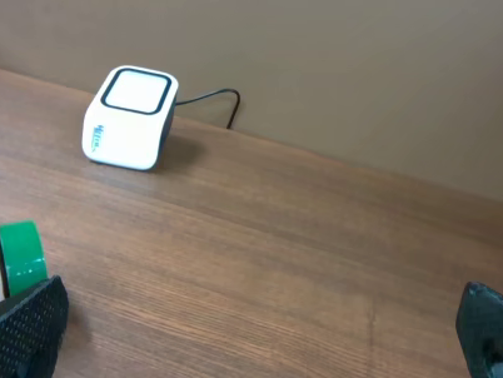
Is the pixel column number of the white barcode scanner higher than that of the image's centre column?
no
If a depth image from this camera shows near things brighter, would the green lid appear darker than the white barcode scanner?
no
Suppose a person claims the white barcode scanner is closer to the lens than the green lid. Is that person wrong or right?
wrong
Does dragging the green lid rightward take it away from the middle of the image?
no
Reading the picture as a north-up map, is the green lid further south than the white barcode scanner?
yes
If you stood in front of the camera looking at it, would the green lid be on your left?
no
